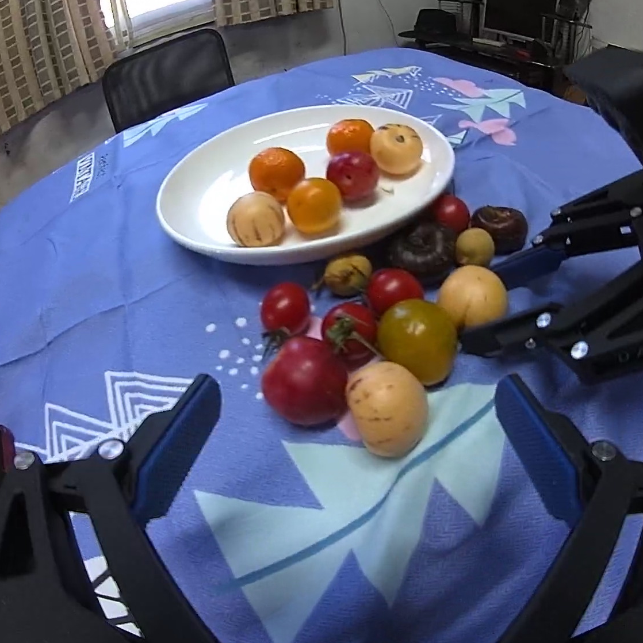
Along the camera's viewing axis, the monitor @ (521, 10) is 1.210 m out.
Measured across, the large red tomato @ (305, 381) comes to 0.039 m.
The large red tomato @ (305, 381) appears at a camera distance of 0.145 m.
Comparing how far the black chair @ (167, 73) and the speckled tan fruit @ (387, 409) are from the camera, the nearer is the speckled tan fruit.
